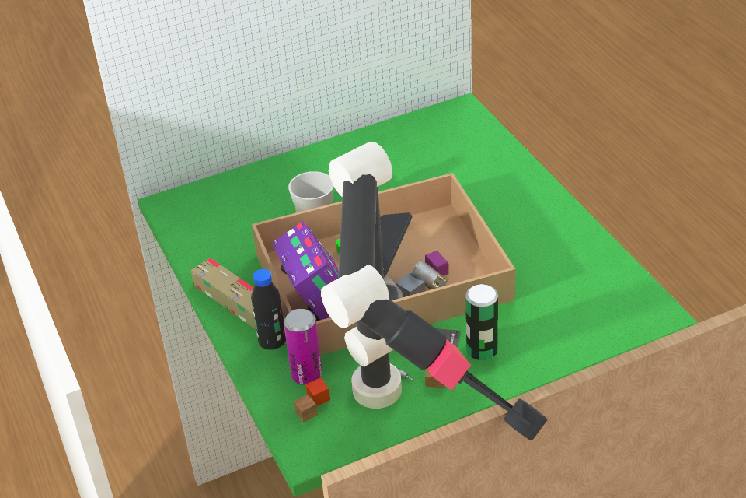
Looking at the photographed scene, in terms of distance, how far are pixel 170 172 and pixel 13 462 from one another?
3.624 feet

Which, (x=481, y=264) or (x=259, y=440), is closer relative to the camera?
(x=481, y=264)

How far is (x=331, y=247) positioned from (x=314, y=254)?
0.236 meters

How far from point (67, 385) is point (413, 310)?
0.716m

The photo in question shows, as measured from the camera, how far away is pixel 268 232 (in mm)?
2369

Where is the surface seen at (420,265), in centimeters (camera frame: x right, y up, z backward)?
(8.5, -3.0, -225.4)

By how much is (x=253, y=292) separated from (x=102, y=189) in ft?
6.872

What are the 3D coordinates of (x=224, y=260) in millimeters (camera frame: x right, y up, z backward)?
(-279, -21, -2394)

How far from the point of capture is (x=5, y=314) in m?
3.679

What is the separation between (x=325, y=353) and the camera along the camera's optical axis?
2.191m

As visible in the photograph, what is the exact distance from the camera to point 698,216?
3832mm

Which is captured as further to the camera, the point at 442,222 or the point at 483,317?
the point at 442,222

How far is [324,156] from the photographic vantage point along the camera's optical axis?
2.627 m

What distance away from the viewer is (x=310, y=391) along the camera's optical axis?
6.851 ft

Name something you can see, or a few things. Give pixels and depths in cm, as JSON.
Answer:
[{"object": "cup", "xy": [311, 191], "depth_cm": 246.9}, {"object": "can", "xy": [482, 322], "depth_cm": 209.3}]

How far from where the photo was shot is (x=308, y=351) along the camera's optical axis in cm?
208.3

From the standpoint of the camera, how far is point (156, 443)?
128.83 inches

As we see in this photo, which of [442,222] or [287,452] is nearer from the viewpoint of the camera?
[287,452]
